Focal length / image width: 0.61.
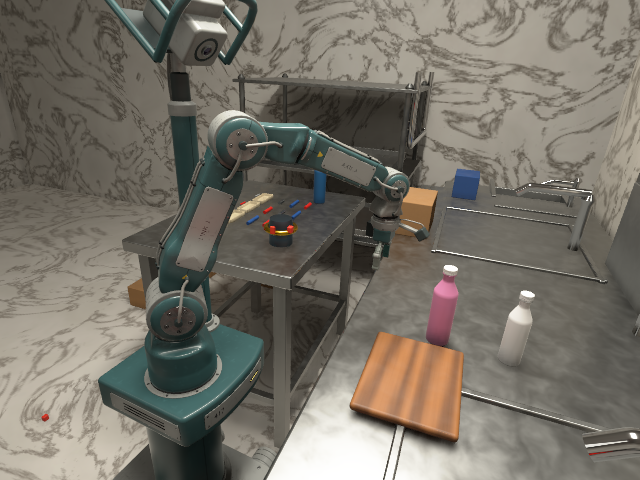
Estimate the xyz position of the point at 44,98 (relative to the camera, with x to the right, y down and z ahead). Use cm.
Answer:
(-295.3, -151.7, 426.9)

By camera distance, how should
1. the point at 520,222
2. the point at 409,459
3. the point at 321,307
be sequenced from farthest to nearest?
the point at 321,307
the point at 520,222
the point at 409,459

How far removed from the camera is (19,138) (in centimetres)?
463.2

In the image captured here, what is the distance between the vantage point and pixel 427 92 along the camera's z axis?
9.201ft

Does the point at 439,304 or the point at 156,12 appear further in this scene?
the point at 439,304

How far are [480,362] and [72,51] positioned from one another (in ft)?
15.176

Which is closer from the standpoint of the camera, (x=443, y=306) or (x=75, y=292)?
(x=443, y=306)

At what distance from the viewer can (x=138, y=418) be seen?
0.842m

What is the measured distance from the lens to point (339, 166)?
2.671 ft

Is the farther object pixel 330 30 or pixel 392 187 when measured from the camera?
pixel 330 30

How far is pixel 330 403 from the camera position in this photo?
78.6 centimetres

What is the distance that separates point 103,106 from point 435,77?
324.1 cm

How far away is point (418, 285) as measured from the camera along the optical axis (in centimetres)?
122.6

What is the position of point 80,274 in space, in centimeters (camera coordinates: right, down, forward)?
(-175.3, 25.2, 291.5)

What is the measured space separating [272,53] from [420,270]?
259.9 cm

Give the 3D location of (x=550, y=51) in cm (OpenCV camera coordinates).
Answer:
(149.5, -122.2, 258.3)

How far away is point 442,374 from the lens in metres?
0.833

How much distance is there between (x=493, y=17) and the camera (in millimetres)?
2623

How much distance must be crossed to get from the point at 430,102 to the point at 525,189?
1668 mm

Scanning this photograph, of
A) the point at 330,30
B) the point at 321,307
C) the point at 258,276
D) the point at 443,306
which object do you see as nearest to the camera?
the point at 443,306

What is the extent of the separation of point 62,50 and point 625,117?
15.337ft

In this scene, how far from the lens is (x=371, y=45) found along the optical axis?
2.945 m

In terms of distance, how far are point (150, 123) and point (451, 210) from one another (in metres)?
3.205
